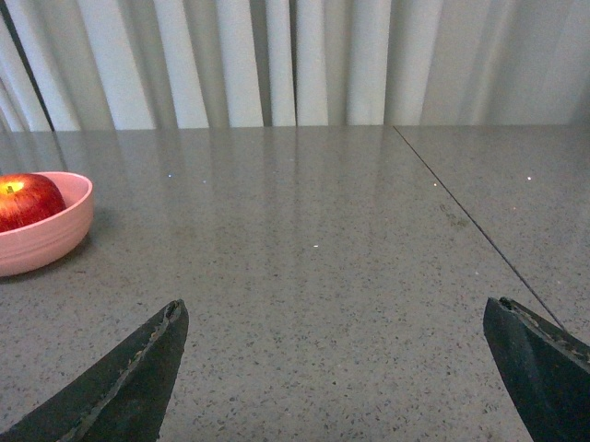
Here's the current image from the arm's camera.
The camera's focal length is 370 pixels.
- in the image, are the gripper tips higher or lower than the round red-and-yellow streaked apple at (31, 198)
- Lower
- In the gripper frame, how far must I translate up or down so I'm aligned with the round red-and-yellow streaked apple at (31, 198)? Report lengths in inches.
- 2.9 in down
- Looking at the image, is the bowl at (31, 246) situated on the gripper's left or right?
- Left
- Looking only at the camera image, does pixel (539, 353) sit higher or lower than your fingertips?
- Lower
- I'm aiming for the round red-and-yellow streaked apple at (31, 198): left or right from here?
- Left
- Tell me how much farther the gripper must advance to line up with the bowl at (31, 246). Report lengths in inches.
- 6.6 in
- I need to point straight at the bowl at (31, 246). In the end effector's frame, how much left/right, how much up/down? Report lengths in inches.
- 8.7 in left, 3.6 in down
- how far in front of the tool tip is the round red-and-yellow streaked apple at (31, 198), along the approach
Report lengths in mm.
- 222 mm
